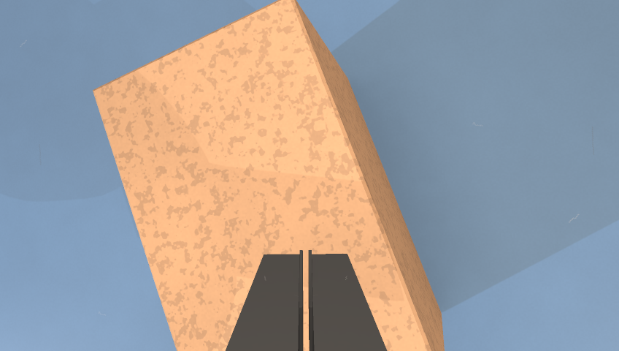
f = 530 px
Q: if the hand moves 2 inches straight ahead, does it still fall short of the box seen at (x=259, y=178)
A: no
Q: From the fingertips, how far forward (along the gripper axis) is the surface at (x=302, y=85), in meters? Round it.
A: 0.04 meters
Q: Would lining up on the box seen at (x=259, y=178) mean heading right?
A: no
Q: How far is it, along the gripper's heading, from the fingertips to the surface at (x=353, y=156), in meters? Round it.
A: 0.03 meters
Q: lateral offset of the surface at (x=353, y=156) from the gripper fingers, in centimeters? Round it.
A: right: 1 centimeter
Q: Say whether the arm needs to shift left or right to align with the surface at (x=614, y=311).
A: right
